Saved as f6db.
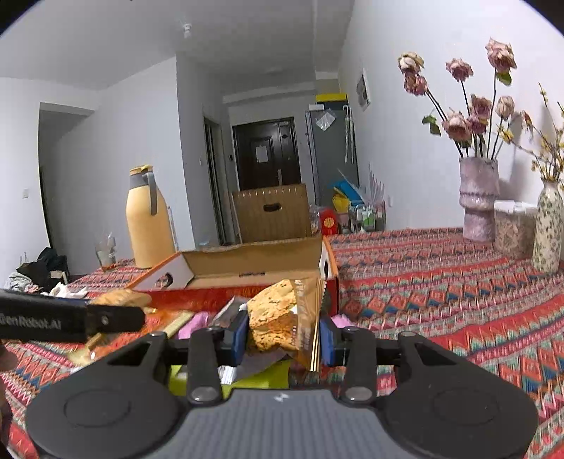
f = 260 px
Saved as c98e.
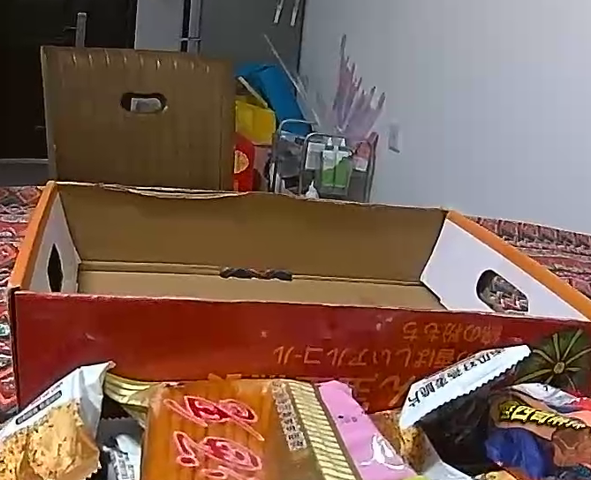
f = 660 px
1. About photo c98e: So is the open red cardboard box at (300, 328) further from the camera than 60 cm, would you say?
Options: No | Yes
No
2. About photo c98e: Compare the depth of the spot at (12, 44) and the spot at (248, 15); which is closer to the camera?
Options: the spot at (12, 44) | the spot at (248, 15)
the spot at (248, 15)
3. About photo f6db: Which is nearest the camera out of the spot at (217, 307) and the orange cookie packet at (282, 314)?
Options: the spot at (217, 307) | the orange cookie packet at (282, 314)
the orange cookie packet at (282, 314)
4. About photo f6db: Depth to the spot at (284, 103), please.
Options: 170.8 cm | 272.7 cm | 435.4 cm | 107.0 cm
435.4 cm
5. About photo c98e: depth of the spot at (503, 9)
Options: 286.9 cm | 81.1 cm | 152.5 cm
152.5 cm
